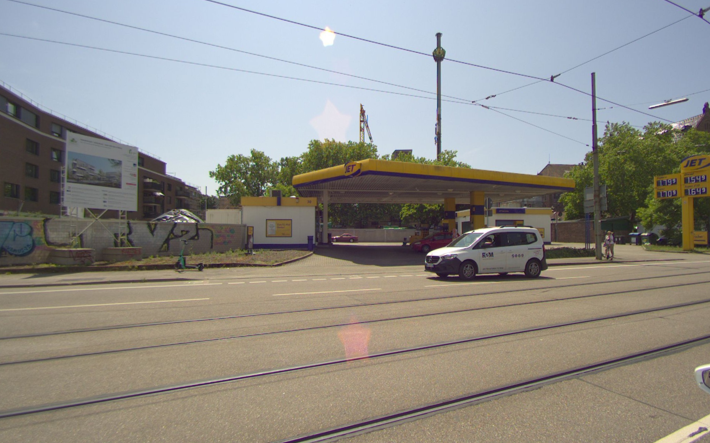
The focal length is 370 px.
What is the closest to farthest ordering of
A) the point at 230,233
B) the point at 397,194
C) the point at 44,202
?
1. the point at 230,233
2. the point at 397,194
3. the point at 44,202

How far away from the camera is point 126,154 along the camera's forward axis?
57.5 feet

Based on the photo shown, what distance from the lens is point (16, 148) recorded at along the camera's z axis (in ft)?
146

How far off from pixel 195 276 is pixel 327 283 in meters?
5.39

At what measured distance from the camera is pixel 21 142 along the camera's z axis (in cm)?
4523

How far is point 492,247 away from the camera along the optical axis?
12.8m

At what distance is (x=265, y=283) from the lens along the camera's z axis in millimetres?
11293

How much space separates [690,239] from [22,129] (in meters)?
73.9

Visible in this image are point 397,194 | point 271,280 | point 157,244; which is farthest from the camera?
point 397,194

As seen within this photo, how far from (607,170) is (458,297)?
60.0 m

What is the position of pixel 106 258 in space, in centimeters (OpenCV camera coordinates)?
(-1146, 164, 1699)

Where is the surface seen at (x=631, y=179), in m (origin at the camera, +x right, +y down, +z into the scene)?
(39.51, -5.75, 52.22)

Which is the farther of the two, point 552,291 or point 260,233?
point 260,233

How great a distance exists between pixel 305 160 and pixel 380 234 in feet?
73.8

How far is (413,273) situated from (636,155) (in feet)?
181

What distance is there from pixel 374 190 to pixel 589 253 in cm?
1694

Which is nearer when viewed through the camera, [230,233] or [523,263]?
[523,263]

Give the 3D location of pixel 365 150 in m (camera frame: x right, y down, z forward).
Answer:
(1.88, -12.75, 68.37)

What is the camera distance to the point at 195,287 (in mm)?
10272

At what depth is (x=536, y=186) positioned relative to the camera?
2855 centimetres

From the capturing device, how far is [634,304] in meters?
7.63

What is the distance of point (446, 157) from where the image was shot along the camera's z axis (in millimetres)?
68887

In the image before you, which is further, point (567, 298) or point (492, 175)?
point (492, 175)
